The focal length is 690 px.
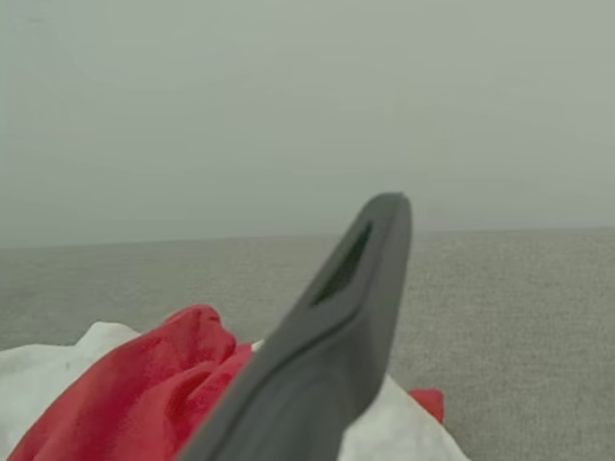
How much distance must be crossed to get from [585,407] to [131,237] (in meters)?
0.625

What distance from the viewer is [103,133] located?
798mm

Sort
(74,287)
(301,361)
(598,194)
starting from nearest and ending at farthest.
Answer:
(301,361)
(74,287)
(598,194)

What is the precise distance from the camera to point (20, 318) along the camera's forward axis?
51.2cm

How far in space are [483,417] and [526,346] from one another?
0.059 meters

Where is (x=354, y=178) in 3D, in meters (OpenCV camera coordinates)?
(0.048, -0.053, 0.727)

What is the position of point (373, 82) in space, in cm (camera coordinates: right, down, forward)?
(6.2, -14.5, 67.5)

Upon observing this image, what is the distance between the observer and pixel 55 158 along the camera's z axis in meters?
0.831

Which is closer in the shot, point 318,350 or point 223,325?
point 318,350

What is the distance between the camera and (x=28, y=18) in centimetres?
76.8

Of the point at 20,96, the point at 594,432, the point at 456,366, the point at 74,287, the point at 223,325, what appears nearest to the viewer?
the point at 594,432

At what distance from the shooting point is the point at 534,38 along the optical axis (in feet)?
1.976

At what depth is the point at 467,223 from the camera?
708 millimetres

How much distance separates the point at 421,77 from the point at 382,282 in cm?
59.0

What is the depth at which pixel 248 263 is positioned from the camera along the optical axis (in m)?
0.529

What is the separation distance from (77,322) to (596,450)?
1.092 ft

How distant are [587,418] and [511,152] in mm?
400

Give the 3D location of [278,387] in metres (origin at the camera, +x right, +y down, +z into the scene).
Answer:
(-0.003, 0.017, 0.081)

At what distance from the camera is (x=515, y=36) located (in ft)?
1.994

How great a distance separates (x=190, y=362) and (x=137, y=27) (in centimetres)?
45.4

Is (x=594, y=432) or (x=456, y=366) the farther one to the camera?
(x=456, y=366)

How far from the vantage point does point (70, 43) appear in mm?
765

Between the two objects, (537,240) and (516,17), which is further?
(516,17)
